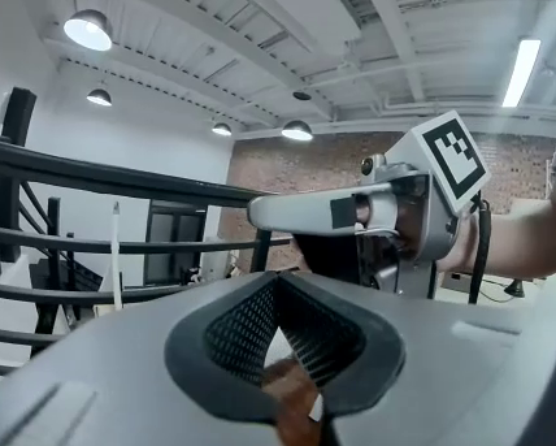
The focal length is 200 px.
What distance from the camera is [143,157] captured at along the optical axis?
4.505 meters

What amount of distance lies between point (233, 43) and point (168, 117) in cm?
380.6

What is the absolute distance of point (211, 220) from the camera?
22.507 ft

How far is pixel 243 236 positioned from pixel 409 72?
5.670m

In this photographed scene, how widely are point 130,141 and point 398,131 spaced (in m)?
6.264

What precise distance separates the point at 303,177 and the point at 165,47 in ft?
12.885

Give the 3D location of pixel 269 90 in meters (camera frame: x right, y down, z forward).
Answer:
(-0.172, -2.728, 3.445)

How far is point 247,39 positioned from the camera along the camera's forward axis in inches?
76.71

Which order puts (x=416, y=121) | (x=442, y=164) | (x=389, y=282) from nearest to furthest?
(x=442, y=164)
(x=389, y=282)
(x=416, y=121)

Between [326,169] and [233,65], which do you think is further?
[326,169]

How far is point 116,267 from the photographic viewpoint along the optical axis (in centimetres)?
48.5

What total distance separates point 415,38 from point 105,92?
5.176 metres

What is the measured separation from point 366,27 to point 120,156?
5858 mm

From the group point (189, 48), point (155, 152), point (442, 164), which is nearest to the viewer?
point (442, 164)

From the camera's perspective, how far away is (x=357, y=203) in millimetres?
127

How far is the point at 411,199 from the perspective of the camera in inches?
4.68

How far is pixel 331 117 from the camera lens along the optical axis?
379.9cm

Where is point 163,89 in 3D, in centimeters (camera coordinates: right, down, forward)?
(-320.0, -351.1, 404.0)

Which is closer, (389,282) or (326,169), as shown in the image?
(389,282)

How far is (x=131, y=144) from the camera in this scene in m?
4.165

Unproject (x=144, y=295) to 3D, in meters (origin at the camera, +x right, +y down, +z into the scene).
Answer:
(-0.442, 0.265, 0.593)

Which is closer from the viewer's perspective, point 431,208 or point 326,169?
point 431,208

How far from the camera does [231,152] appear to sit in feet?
21.735
